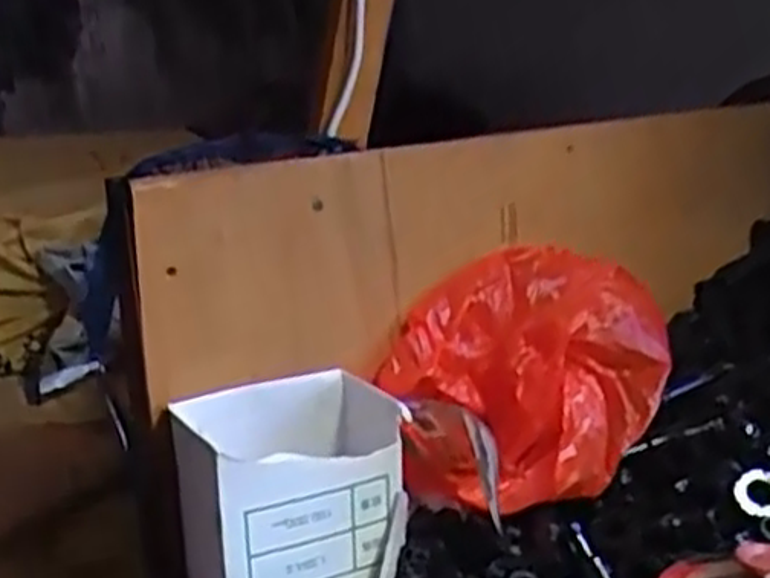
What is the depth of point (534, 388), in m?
0.571
